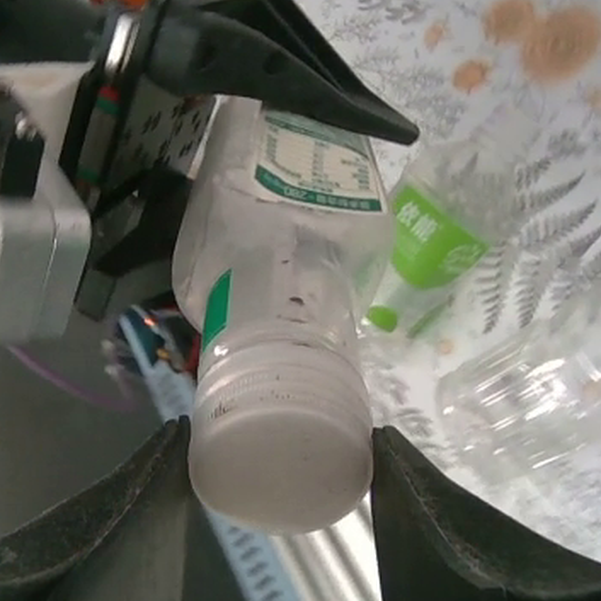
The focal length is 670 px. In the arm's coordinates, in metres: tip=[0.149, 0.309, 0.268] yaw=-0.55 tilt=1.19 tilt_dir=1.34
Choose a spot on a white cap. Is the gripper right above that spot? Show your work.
White cap: at (281, 416)
Spot straight below the gripper: (283, 435)
Error right in the image: about 0.011 m
Error up in the image: about 0.002 m
Image right, in the arm's axes = (cos(yaw), sin(yaw)) = (cos(-0.55), sin(-0.55)) = (0.853, -0.523)
Image up, in the arm's axes = (-sin(yaw), cos(yaw)) = (0.523, 0.853)
Move = error right * image right + error up * image up = 0.011 * (0.853, -0.523) + 0.002 * (0.523, 0.853) = (0.010, -0.004) m
Goal = tip + move = (0.149, 0.309) + (0.010, -0.004) = (0.159, 0.305) m
Distance to move = sqrt(0.010^2 + (-0.004)^2) = 0.011 m
Lined up (within 0.02 m)? 0.011 < 0.02, so yes
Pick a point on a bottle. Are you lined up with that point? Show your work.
Bottle: at (285, 240)
Spot straight below the gripper: (283, 435)
Error right in the image: about -0.017 m
Error up in the image: about 0.058 m
Image right, in the arm's axes = (cos(yaw), sin(yaw)) = (cos(-0.55), sin(-0.55)) = (0.853, -0.523)
Image up, in the arm's axes = (-sin(yaw), cos(yaw)) = (0.523, 0.853)
Move = error right * image right + error up * image up = -0.017 * (0.853, -0.523) + 0.058 * (0.523, 0.853) = (0.016, 0.058) m
Goal = tip + move = (0.149, 0.309) + (0.016, 0.058) = (0.165, 0.367) m
Distance to move = sqrt(0.016^2 + 0.058^2) = 0.060 m
Lined up (within 0.02 m)? 0.060 >= 0.02, so no
